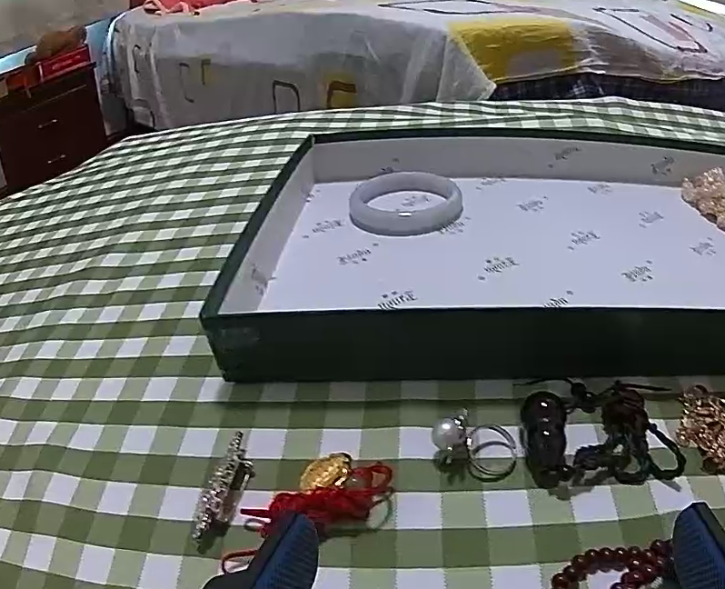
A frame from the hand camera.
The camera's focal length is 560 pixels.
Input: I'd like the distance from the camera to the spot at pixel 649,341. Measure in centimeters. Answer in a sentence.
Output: I'd say 19.3 cm.
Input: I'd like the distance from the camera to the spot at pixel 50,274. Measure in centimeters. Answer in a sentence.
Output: I'd say 34.5 cm.
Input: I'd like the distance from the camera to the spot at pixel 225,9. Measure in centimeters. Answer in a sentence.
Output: I'd say 158.9 cm.
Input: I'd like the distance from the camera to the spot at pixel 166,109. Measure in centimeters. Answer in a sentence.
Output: I'd say 157.2 cm.
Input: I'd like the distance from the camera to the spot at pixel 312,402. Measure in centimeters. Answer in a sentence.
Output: I'd say 21.8 cm.
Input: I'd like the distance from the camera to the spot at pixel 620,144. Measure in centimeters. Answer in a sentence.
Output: I'd say 35.2 cm.
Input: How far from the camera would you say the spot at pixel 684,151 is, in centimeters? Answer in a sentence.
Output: That's 34.4 cm.
